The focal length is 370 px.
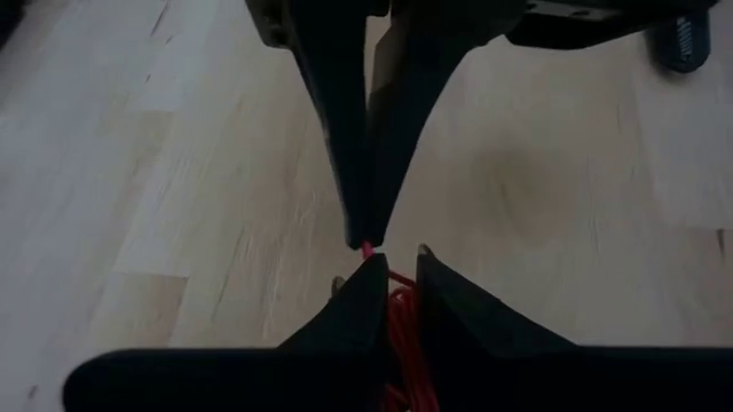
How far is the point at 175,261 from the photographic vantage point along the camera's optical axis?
18.8 cm

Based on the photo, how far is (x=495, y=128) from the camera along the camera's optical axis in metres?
0.197

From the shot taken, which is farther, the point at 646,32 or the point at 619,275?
the point at 646,32

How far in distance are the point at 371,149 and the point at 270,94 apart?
0.474 ft

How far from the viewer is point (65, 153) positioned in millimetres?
228

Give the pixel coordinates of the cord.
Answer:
[403,316]

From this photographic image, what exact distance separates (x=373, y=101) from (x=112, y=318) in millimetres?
169

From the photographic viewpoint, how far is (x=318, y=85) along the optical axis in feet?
0.315

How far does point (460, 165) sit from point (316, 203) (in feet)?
0.252

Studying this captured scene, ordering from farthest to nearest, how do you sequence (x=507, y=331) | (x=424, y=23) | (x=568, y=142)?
(x=568, y=142)
(x=424, y=23)
(x=507, y=331)

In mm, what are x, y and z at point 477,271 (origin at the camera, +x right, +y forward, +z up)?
(49, 167, -28)

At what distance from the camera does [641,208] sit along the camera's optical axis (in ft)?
0.556

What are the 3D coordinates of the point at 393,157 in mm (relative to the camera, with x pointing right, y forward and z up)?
(7, 111, 15)

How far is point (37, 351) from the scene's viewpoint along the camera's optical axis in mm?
178

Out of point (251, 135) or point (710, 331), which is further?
point (251, 135)

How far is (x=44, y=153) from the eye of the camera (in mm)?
231

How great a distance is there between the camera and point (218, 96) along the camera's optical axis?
231 millimetres

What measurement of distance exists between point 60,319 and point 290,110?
16.1 centimetres
